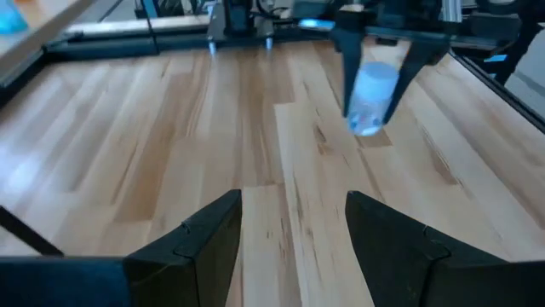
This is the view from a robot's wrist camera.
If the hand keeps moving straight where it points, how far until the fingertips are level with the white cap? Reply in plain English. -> About 143mm, forward only.
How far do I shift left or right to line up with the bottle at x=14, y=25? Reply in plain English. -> Estimate: 227mm left.
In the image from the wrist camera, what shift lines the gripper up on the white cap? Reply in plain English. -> It needs 78mm right and 30mm up.
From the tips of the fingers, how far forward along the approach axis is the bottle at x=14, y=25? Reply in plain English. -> Something like 154mm.
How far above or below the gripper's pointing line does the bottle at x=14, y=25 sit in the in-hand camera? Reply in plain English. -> I'd say 80mm up.
